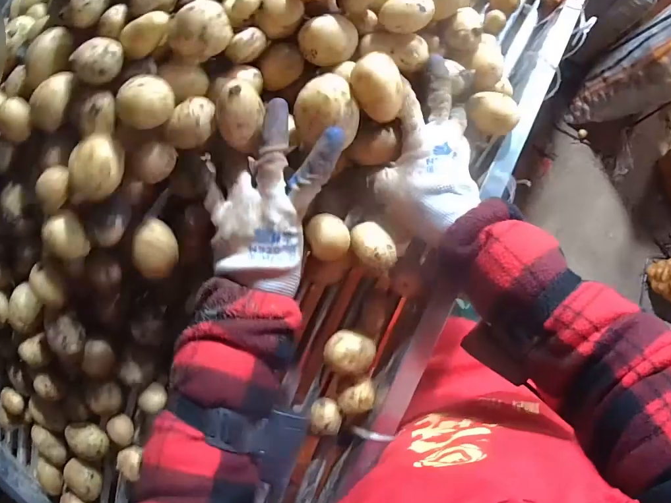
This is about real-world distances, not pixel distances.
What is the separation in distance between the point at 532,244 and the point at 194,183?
294mm

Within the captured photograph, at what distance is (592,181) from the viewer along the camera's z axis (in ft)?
4.26

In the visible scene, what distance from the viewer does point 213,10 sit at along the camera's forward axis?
28.1cm

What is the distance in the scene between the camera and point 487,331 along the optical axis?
1.099ft

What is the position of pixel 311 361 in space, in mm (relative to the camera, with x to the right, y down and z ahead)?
(-31, 119, 436)

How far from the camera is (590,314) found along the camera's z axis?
25.7 centimetres

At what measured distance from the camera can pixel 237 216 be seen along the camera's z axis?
332 mm

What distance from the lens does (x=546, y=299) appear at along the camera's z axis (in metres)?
0.29

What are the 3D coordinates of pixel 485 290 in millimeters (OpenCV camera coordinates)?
(121, 33, 314)

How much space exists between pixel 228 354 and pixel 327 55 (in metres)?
0.27

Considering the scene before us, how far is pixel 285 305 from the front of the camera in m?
0.34

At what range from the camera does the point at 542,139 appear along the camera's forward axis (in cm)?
132.3

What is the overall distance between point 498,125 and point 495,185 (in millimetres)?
65

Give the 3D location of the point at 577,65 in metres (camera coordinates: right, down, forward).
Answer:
(0.892, -0.743, 1.246)

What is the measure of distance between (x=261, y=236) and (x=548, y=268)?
0.24 metres

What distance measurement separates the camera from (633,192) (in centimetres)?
132.4

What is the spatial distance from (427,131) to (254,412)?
288 mm

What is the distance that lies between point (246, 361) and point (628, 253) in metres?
1.59
